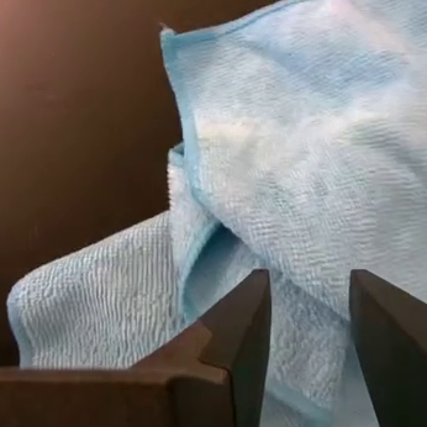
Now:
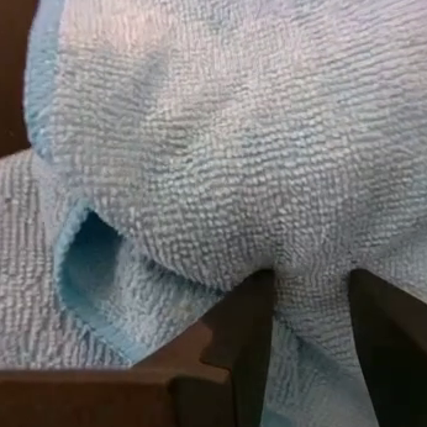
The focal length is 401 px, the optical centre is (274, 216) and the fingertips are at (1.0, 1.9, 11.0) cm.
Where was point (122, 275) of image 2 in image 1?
[221, 289]
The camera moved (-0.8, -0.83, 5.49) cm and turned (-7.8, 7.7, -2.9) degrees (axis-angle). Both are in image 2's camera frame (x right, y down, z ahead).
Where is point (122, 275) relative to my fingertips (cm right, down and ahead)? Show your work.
Same point in image 1: (221, 289)
Lens distortion: small
With the camera's turn undone = (221, 289) rotated by (7.8, -7.7, 2.9) degrees = (164, 231)
Parallax in y = 231 - 275 = -44 px
Pixels from centre = 231 - 216 = 15 px
Depth = (focal length · move down - pixels from centre · move ahead) / parallax = (401 · (-0.83) - 15 · 5.49) / (-44) = (-332.83 - 82.35) / (-44) = -415.18 / (-44) = 9.4 cm
Right of the camera = (x - centre x) · depth / focal length = (122 - 274) · 9.4 / 401 = -3.6 cm
Down from the camera = (y - centre y) · depth / focal length = (275 - 216) · 9.4 / 401 = 1.4 cm
Offset = (right, down, depth) - fingertips = (-3.6, 1.4, 9.4) - (1.0, 1.9, 11.0) = (-4.6, -0.5, -1.6) cm
Is that point where the fingertips would close? maybe
